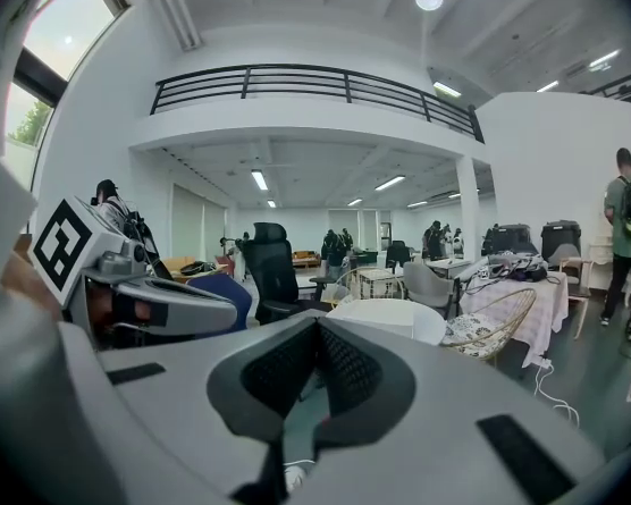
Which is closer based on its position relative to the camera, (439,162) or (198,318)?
(198,318)

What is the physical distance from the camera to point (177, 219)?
10.000 ft

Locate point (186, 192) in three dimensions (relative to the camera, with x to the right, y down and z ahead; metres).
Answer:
(-2.976, -1.316, 3.260)

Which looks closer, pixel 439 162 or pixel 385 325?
pixel 385 325

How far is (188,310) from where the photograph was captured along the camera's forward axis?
0.118m

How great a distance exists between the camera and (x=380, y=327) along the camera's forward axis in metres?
0.531

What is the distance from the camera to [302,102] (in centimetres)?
166.7

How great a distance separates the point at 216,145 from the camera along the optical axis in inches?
91.28

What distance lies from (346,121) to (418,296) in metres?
2.147

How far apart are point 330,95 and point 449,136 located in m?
2.123

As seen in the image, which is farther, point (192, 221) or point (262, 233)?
point (192, 221)

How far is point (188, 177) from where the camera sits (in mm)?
3101

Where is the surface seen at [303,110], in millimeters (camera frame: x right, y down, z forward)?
(-159, -1729, 1689)

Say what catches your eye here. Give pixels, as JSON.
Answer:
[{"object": "table", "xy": [390, 318]}]

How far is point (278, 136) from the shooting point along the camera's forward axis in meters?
2.274

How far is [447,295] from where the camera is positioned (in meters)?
1.156

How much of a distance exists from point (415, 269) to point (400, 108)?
2.689 m

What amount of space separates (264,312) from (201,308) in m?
1.090
